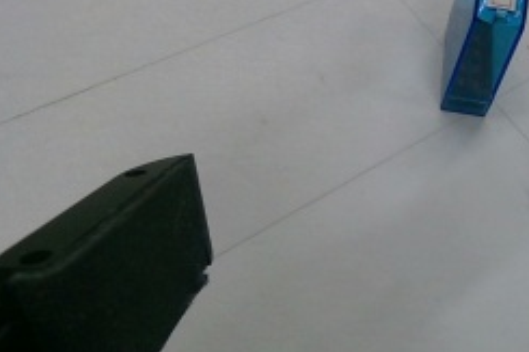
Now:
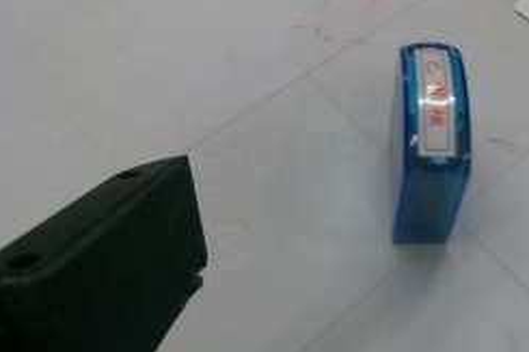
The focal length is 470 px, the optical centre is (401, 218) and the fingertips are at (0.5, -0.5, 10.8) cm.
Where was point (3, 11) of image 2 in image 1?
out of view
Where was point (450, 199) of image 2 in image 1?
[497, 66]
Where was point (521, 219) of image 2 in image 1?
out of view
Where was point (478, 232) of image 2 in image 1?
[511, 113]
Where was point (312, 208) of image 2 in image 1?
[376, 74]
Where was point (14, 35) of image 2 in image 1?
out of view
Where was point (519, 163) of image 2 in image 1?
out of view
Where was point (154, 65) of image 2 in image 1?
out of view
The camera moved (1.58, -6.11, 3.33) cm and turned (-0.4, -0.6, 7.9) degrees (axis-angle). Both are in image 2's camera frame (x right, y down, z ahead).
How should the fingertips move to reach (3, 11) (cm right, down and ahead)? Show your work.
In image 1: out of view, so can't triangulate
Estimated depth ≈ 20.9 cm
Right of the camera ≈ -17.9 cm
Down from the camera ≈ -9.3 cm
From the fingertips = (right, down, depth) − fingertips = (-17.9, -9.3, 20.9) − (0.5, -0.5, 10.8) = (-18.4, -8.8, 10.1) cm
Would the fingertips close on that exact spot? no
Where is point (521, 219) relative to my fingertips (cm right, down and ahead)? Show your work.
In image 1: out of view, so can't triangulate
Estimated depth ≈ 18.3 cm
Right of the camera = (x − centre x) × depth / focal length = (521 − 401) × 18.3 / 470 = 4.7 cm
Down from the camera = (y − centre y) × depth / focal length = (219 − 218) × 18.3 / 470 = 0.0 cm
From the fingertips = (right, down, depth) − fingertips = (4.7, 0.0, 18.3) − (0.5, -0.5, 10.8) = (4.2, 0.5, 7.5) cm
Would the fingertips close on that exact spot? no
